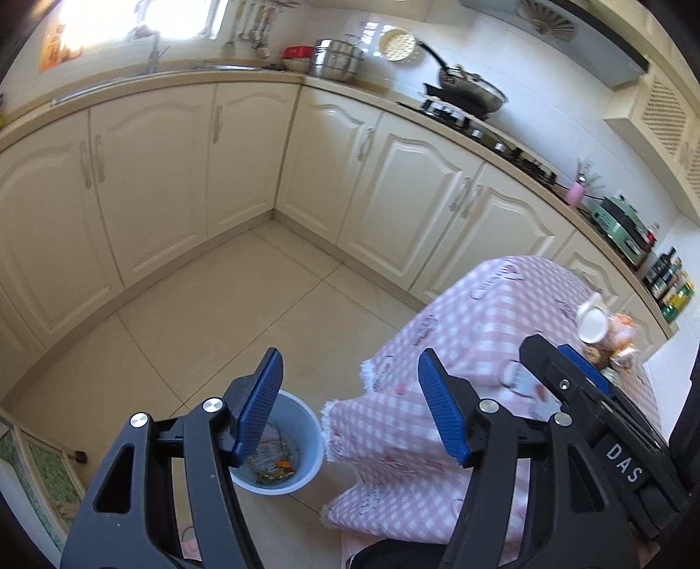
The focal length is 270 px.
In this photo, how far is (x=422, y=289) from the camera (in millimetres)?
1163

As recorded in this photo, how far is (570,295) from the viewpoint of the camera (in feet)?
1.17

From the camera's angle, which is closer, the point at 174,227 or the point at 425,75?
the point at 174,227

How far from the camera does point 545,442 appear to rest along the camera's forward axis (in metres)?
0.06

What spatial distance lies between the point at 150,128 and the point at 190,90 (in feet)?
0.55

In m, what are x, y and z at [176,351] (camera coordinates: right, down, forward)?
(-0.592, 0.227, 0.768)

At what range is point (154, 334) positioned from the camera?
2.527 ft

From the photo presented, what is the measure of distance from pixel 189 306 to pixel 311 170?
776 mm

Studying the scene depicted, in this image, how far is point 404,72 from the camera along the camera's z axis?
3.703ft

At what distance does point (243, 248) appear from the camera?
1.20m

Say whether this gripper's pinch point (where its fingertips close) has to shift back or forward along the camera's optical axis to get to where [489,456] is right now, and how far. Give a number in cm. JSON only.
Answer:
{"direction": "back", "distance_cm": 7.8}

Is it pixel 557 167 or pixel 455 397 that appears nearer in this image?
pixel 455 397

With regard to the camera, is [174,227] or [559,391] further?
[174,227]

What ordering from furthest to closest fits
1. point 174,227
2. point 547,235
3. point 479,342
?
point 174,227, point 547,235, point 479,342

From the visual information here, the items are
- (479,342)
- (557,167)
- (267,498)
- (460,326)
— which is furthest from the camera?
(557,167)

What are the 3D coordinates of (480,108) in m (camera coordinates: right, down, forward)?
(0.523, -0.708, 0.821)

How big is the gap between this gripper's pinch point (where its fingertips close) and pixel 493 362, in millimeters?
161

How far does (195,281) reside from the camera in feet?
3.23

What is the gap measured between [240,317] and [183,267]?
367mm

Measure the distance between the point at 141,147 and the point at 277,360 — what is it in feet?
2.72

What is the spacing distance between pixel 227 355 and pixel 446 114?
1278 millimetres

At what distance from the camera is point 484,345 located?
232 mm

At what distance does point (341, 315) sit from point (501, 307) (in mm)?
881

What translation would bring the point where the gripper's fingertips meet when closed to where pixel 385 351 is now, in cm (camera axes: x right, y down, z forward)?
(7.3, 9.9, 40.4)

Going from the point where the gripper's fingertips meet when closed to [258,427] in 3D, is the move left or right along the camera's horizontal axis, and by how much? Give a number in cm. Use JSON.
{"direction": "left", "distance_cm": 3.1}

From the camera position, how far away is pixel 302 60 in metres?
1.14

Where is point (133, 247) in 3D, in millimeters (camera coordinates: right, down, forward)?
(-746, -131, 708)
